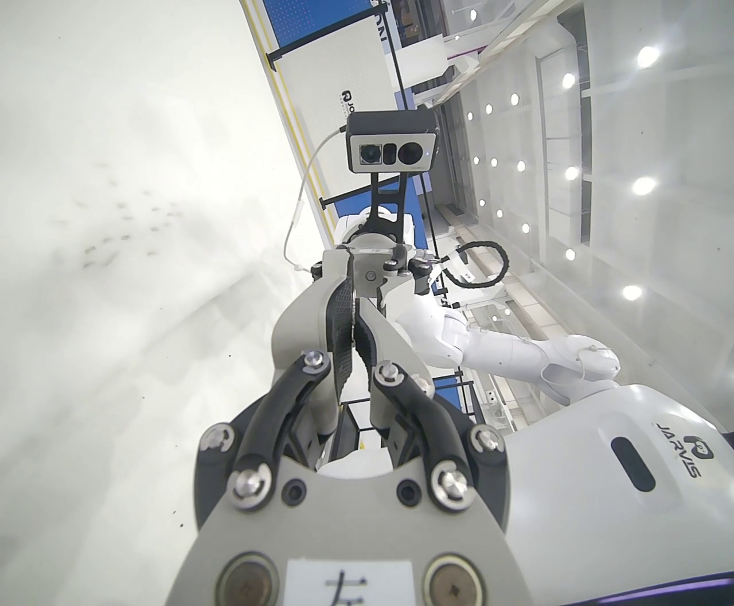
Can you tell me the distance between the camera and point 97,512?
146mm

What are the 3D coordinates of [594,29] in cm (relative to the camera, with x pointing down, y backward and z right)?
(-345.4, -298.5, 301.2)

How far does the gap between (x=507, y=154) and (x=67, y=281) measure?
690.2 cm

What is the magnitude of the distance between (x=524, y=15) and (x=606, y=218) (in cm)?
308.1

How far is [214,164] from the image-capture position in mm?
316

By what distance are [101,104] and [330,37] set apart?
2.888 m

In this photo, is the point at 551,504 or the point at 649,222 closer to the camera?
the point at 551,504

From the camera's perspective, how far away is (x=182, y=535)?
0.196 metres

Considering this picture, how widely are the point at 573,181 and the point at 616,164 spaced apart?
0.813 m

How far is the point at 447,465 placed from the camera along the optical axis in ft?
0.207

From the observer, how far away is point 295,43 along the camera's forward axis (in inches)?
87.95

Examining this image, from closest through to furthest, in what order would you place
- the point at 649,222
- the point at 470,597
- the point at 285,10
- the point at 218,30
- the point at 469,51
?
the point at 470,597 < the point at 218,30 < the point at 285,10 < the point at 649,222 < the point at 469,51

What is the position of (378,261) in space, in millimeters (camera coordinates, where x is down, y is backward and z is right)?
(-32, -215, 17)

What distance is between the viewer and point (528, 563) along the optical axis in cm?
30.1

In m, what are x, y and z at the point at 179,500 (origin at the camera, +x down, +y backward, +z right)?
(0.152, -0.200, -0.137)

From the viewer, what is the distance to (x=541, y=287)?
5.608 metres

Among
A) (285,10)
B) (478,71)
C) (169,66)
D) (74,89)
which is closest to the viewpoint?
(74,89)

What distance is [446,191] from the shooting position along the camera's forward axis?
6.882 m

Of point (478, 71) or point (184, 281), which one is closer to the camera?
point (184, 281)

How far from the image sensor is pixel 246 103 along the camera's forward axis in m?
0.421

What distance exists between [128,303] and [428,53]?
6032mm

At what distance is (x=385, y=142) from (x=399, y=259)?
0.273ft

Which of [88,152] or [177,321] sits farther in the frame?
[177,321]
